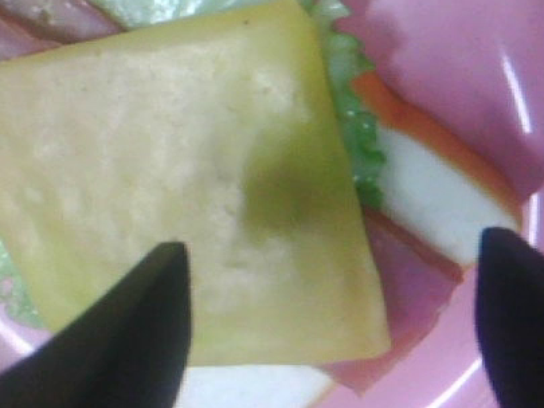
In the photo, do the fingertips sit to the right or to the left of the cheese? Right
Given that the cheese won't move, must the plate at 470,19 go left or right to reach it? Left
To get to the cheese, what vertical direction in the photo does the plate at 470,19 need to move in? Down
